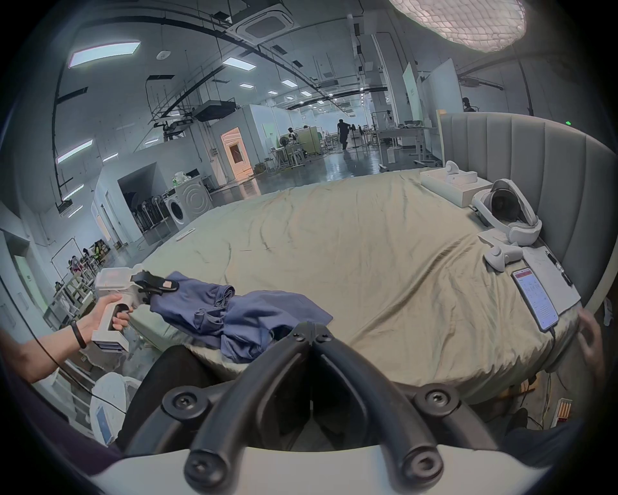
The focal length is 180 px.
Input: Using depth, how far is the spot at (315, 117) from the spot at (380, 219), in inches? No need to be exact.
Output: 283 inches
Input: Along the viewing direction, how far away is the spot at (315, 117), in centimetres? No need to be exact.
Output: 585 centimetres
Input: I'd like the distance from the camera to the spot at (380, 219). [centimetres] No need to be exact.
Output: 56 centimetres
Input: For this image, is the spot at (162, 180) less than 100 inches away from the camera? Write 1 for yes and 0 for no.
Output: 0
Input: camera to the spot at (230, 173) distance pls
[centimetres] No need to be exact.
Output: 685 centimetres
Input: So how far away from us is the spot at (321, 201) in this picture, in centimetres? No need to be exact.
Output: 83 centimetres
